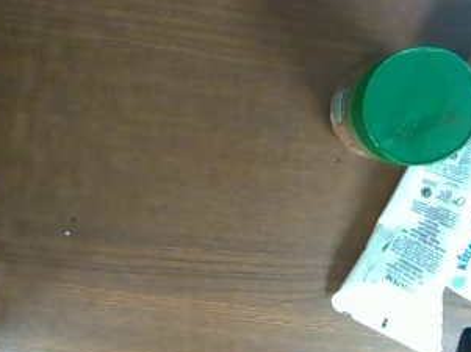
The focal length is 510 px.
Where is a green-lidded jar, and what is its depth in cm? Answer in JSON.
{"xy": [404, 114], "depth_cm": 27.8}
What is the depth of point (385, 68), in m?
0.274
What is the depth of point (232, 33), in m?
0.357
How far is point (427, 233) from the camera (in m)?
0.320
